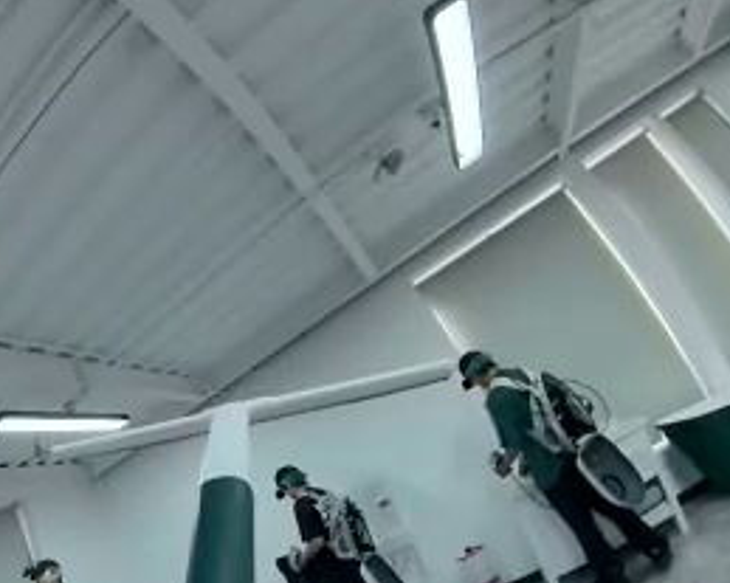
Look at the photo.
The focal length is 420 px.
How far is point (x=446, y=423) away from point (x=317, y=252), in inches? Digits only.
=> 62
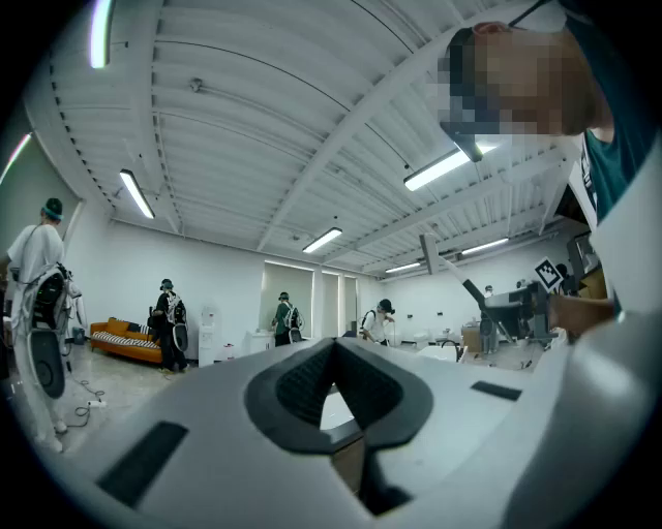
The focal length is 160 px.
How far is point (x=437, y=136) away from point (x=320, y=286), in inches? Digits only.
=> 166
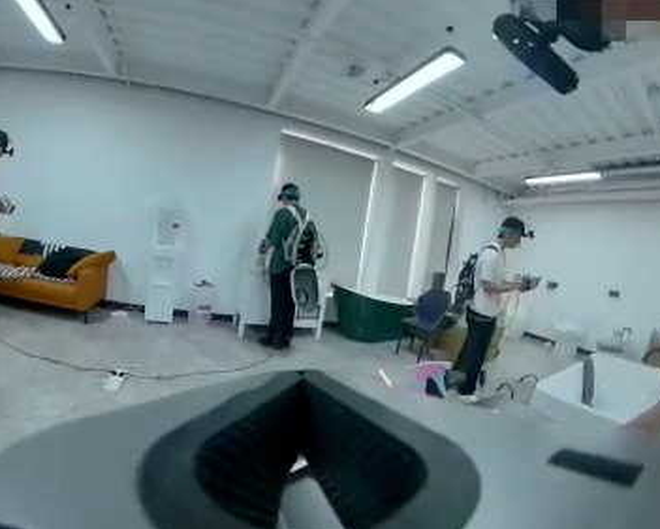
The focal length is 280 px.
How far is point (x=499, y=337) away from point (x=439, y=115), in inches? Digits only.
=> 109
